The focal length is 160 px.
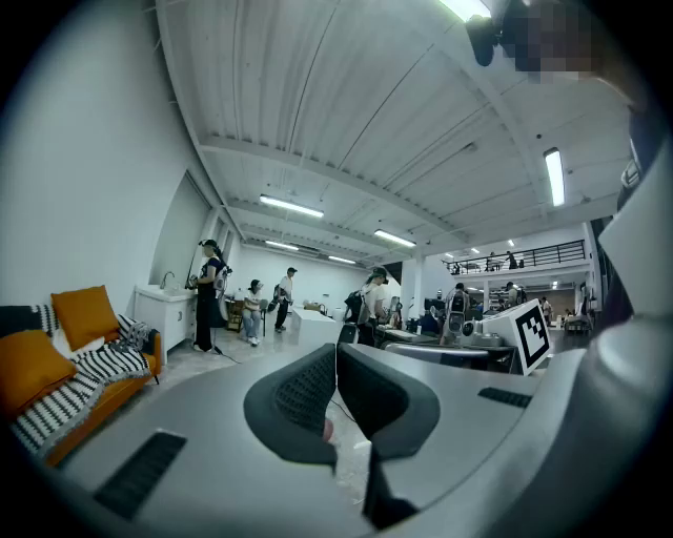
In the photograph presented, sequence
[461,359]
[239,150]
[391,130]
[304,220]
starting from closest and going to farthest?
[461,359], [391,130], [239,150], [304,220]

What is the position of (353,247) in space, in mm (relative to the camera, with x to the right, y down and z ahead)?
(694, -643, 5569)

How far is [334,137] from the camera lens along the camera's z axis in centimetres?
165.5

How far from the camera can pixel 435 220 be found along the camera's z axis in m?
3.072

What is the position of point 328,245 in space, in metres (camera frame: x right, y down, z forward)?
(-0.196, -0.721, 5.610)

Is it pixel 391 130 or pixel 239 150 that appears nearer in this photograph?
pixel 391 130

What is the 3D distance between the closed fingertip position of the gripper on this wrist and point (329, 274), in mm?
5536

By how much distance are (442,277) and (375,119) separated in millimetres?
5371

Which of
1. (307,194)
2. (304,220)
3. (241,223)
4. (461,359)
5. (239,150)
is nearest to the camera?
(461,359)

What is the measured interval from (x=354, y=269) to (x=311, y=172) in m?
4.203

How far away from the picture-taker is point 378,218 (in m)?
3.610

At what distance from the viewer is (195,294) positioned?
78.16 inches

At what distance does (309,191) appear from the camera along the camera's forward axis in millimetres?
2942

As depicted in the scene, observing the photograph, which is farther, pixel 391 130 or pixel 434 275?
pixel 434 275

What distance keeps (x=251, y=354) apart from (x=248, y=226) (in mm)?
4268

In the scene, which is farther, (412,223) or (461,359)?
(412,223)

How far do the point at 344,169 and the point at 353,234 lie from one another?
2.501 metres

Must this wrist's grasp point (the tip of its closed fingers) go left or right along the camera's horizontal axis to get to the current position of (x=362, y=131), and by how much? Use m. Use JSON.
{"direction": "right", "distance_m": 0.321}

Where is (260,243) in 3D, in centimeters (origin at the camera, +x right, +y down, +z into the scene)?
(-257.8, -78.3, 526.1)

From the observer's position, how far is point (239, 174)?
2.494 meters

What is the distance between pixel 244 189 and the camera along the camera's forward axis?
9.889 feet

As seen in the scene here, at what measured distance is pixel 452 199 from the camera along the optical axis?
237.0cm

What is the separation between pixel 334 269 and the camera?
5701 mm

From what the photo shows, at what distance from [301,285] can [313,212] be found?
9.818 feet

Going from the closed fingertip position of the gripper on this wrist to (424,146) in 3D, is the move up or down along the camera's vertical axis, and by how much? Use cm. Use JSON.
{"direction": "up", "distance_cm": 151.5}

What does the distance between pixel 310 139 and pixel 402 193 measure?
1786 mm

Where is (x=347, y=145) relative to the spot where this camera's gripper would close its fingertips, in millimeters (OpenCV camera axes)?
(164, -1600, 1654)
